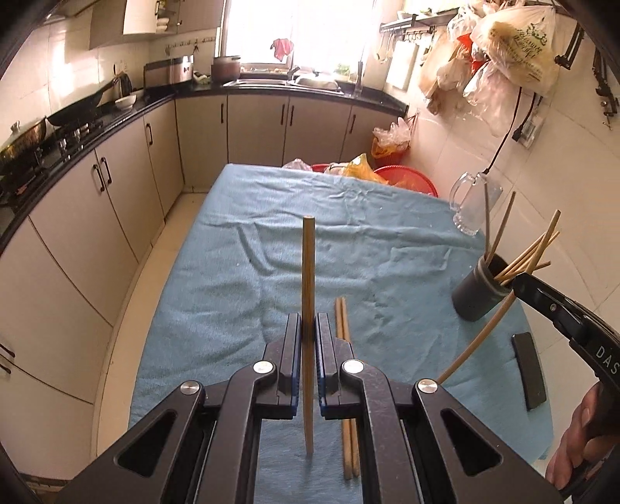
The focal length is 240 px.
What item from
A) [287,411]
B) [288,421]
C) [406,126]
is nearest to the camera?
[287,411]

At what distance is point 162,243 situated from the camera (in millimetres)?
1251

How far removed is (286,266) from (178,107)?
1430mm

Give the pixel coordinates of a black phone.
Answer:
[529,374]

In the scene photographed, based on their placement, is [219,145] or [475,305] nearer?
[475,305]

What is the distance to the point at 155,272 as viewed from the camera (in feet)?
3.653

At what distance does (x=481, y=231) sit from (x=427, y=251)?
277mm

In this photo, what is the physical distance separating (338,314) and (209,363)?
6.91 inches

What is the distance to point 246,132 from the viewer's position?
4.238 feet

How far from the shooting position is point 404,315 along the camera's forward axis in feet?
1.080

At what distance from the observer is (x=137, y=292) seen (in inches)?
39.73

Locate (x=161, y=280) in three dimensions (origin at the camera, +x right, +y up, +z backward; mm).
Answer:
(-782, -115, -1093)

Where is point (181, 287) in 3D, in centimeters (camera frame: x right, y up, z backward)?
(-17.7, -4.1, -29.8)

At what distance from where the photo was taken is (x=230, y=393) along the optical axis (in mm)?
65

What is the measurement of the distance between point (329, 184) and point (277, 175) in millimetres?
123

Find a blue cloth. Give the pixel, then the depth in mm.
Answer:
(271,252), 368 mm

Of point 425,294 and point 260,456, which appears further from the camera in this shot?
point 425,294

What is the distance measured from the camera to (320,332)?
10.1 cm

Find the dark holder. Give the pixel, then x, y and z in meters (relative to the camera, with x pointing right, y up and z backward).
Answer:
(478, 292), at (0.266, -0.053, -0.300)

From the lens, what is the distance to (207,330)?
0.267m
